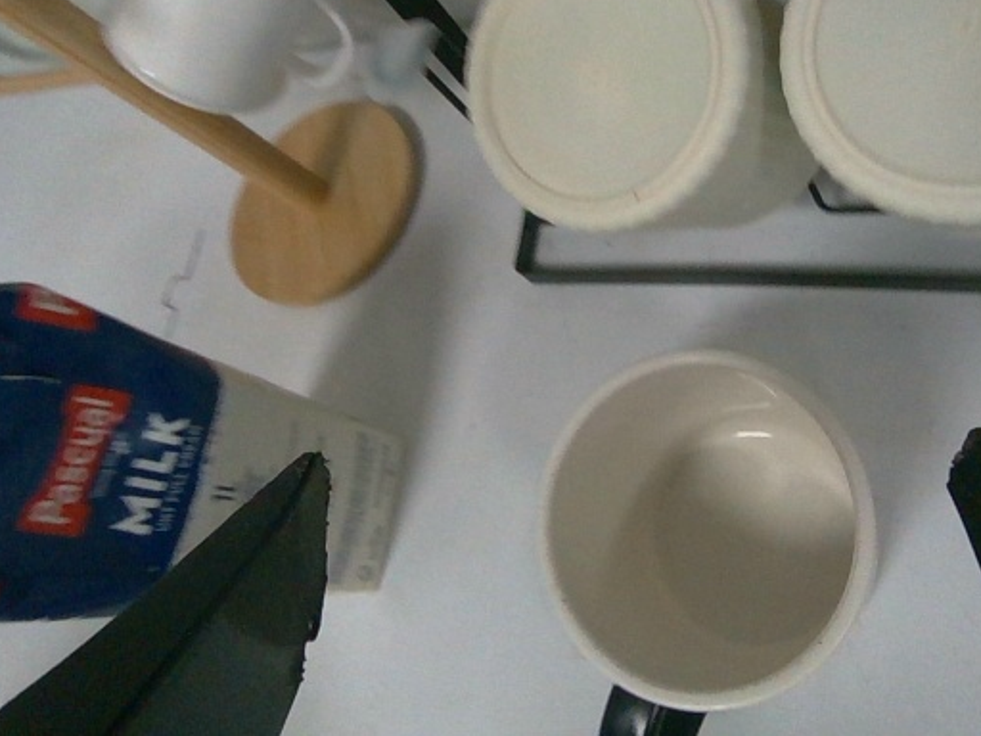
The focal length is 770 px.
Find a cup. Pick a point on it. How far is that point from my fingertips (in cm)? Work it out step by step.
Where the fingertips would meet: at (607, 456), depth ~ 10.0 cm
Cup: at (709, 528), depth ~ 27.9 cm
Forward = object depth - fingertip depth = 27.9 - 10.0 = 17.9 cm
Right of the fingertips ~ 5.2 cm
Down from the fingertips ~ 6.7 cm
Distance = sqrt(forward**2 + right**2 + down**2) = sqrt(17.9**2 + 5.2**2 + 6.7**2) = 19.8 cm
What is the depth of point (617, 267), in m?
0.334
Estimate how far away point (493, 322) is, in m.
0.355
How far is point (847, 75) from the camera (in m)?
0.148
